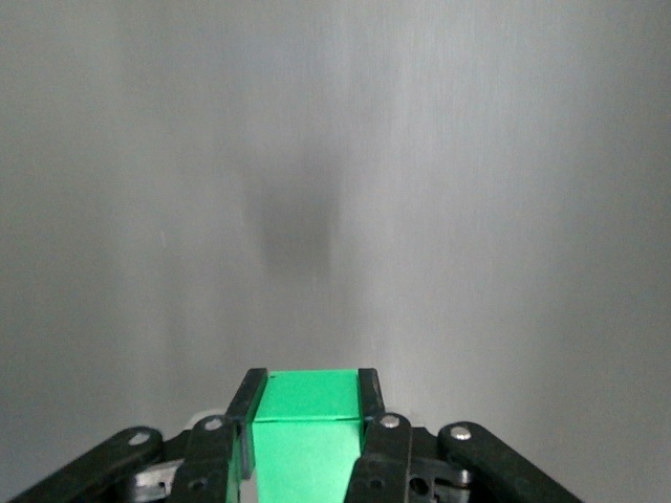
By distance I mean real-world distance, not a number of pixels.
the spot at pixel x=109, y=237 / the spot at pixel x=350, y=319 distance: 14.9 cm
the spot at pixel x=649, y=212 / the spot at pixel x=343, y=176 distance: 17.4 cm
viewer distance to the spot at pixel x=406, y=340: 24.6 cm
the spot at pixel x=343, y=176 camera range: 22.7 cm
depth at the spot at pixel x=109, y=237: 23.6 cm
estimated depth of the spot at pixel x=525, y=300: 24.0 cm
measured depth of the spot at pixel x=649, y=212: 22.8 cm
